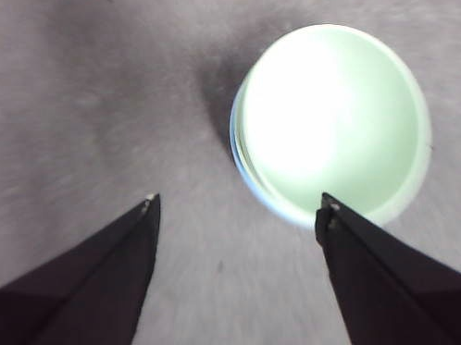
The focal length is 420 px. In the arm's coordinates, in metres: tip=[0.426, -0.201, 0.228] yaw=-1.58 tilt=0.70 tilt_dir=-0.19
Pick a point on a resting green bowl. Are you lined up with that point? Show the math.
Resting green bowl: at (330, 114)
Where the gripper would land if it went straight down: (201, 243)
Error right in the image ≈ 0.107 m
Error up in the image ≈ 0.107 m
Image right, in the arm's axes = (cos(yaw), sin(yaw)) = (cos(-1.58), sin(-1.58)) = (-0.009, -1.000)
Image up, in the arm's axes = (-sin(yaw), cos(yaw)) = (1.000, -0.009)
Move = error right · image right + error up · image up = 0.107 · (-0.009, -1.000) + 0.107 · (1.000, -0.009) = (0.106, -0.108) m
Goal = tip + move = (0.426, -0.201) + (0.106, -0.108) = (0.532, -0.309) m
Length of the move = √(0.106² + (-0.108)²) = 0.151 m
Lined up (within 0.02 m)? 0.151 ≥ 0.02, so no
